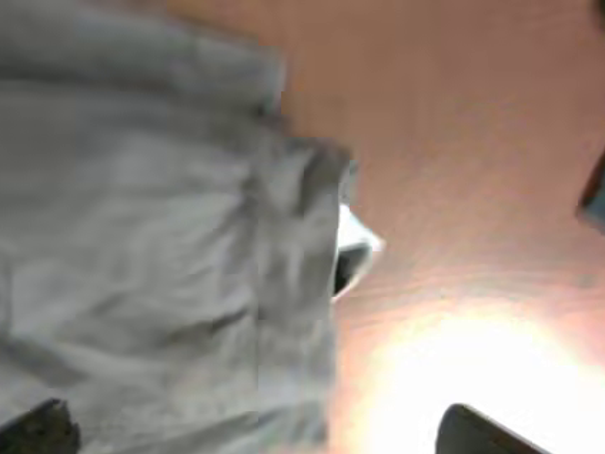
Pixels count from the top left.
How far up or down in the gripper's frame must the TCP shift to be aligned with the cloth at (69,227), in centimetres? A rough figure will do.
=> Go 4cm down.
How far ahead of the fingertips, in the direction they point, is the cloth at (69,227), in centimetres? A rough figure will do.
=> 21cm in the pointing direction.
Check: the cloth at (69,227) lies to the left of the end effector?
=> Yes
